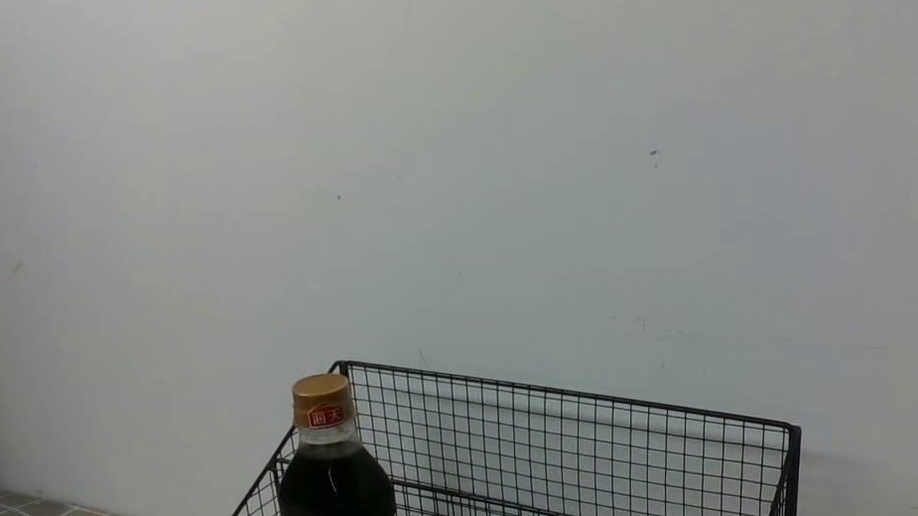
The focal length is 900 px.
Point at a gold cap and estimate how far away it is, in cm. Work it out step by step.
Pixel: (320, 392)
Endpoints: (293, 404), (350, 398)
Span in the image = √((350 − 293)² + (404 − 398)²) = 57 px
Actual span ≈ 3.4 cm
Depth = focal length × actual span / span in the image = 900 × 3.4 / 57 = 53.7 cm
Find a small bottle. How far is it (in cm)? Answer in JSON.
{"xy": [337, 511], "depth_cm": 56.2}
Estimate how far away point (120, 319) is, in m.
0.906
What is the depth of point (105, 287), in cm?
90.0
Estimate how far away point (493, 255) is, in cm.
67.8
